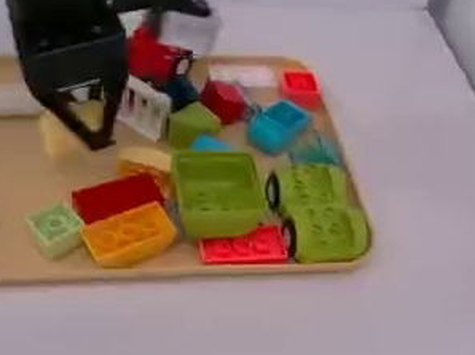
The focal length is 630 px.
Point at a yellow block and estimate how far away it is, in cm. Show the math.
Position in the image: (121, 241)
Edges: (90, 252), (171, 223)
Span in the image = √((171 − 90)² + (252 − 223)²) = 86 px
Physical span ≈ 6.3 cm
Depth = focal length × physical span ÷ span in the image = 630 × 6.3 ÷ 86 = 46.2 cm
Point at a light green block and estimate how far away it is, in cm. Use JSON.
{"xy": [54, 226], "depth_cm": 44.8}
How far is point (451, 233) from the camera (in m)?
0.519
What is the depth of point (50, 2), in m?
0.365
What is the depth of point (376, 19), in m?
0.733
